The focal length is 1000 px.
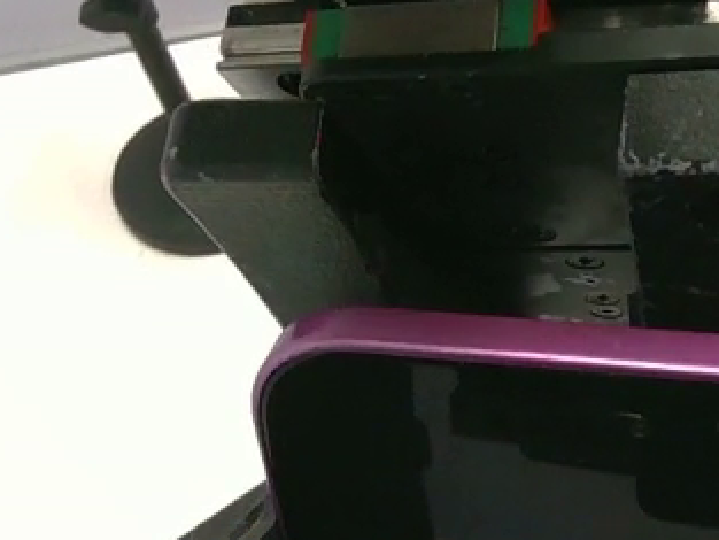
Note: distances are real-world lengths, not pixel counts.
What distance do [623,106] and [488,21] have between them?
2.0 centimetres

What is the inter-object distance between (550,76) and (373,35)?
0.95 inches

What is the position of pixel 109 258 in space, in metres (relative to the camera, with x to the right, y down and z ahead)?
(-0.137, -0.004, 0.614)

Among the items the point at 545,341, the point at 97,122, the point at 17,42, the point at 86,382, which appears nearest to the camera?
the point at 545,341

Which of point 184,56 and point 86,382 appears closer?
point 86,382

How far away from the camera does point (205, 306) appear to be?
0.580 metres

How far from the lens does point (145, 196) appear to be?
62.0cm

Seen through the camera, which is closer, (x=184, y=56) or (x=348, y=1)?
(x=348, y=1)

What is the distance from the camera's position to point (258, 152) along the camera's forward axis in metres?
0.132

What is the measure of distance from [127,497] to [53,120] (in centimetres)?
27.9

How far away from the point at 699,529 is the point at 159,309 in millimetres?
496

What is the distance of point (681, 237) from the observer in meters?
0.118

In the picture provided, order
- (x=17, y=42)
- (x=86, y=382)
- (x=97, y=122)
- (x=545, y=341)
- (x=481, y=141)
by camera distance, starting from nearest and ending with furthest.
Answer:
(x=545, y=341), (x=481, y=141), (x=86, y=382), (x=97, y=122), (x=17, y=42)

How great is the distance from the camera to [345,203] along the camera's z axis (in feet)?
0.438

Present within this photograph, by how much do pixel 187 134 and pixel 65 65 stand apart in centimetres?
62.2

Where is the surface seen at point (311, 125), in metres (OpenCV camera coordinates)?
(-0.005, -0.018, 0.130)

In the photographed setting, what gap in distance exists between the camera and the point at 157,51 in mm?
550

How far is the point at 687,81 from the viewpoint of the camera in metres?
0.112

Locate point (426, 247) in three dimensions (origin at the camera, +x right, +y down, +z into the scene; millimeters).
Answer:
(10, -3, 146)

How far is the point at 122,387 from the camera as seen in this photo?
0.558 metres

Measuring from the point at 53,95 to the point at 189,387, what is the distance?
0.255 m

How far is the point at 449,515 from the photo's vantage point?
0.119 meters
